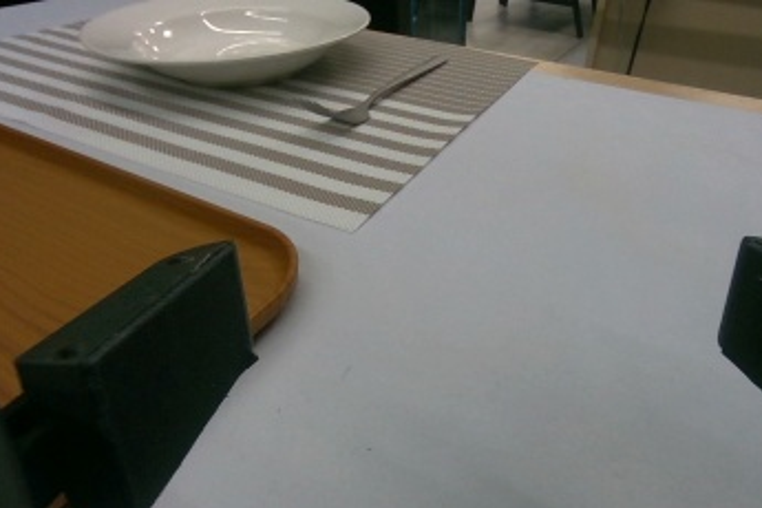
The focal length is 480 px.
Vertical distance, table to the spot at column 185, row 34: 0.020 m.
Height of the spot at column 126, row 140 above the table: 0.000 m.
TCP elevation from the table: 0.059 m.
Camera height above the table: 0.135 m.
